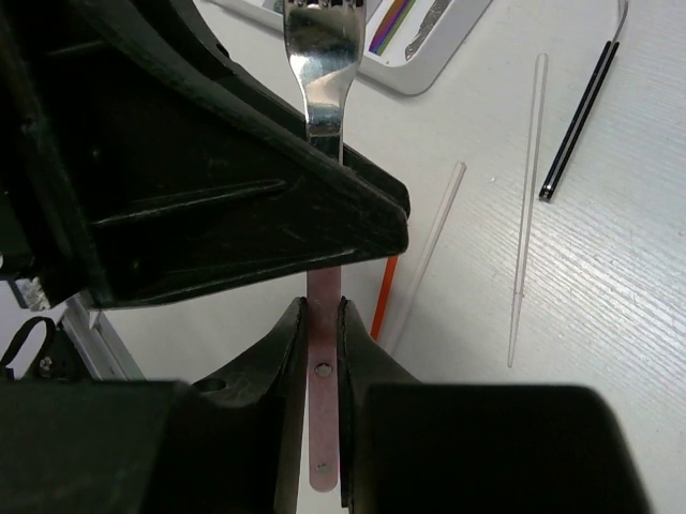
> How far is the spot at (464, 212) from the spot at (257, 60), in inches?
about 11.6 inches
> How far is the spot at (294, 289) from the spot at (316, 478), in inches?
about 8.8 inches
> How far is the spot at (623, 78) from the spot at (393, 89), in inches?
about 6.8 inches
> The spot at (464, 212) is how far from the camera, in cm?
about 32.1 centimetres
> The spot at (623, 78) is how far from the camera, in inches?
about 11.3 inches
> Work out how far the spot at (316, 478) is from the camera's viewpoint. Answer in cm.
about 16.1 centimetres
